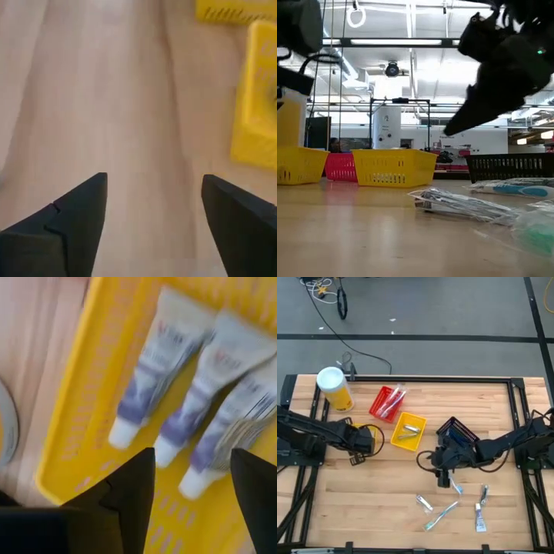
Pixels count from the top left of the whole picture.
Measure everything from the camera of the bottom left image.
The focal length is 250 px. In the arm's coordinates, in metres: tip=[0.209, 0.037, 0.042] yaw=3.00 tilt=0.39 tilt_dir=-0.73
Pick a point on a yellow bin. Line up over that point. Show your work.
Yellow bin: at (116, 354)
Going straight down, the gripper lands at: (209, 444)
Error right in the picture ≈ -0.052 m
Error up in the picture ≈ 0.051 m
Picture right, in the arm's axes = (cos(yaw), sin(yaw)) = (cos(3.00), sin(3.00)) = (-0.990, 0.141)
Picture up, in the arm's axes = (-sin(yaw), cos(yaw)) = (-0.141, -0.990)
Move = error right * picture right + error up * picture up = -0.052 * (-0.990, 0.141) + 0.051 * (-0.141, -0.990) = (0.044, -0.058) m
Target = tip + move = (0.209, 0.037) + (0.044, -0.058) = (0.253, -0.021) m
Distance to move = sqrt(0.044^2 + (-0.058)^2) = 0.073 m
Lined up before the move (within 0.02 m)? 0.073 >= 0.02, so no
